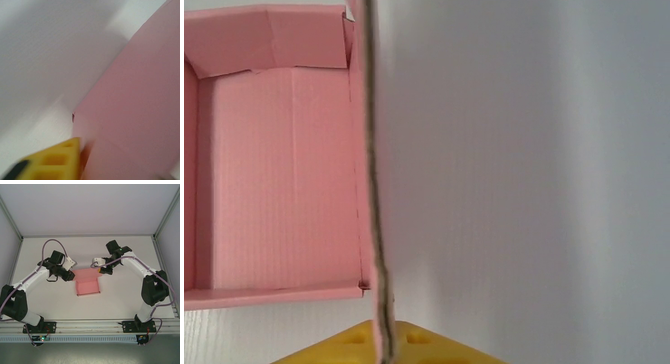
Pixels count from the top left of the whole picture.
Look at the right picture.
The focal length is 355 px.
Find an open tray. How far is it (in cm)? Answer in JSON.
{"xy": [263, 167], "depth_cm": 21.8}
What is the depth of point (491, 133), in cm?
22.8
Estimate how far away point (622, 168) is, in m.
0.230
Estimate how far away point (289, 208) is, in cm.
21.4
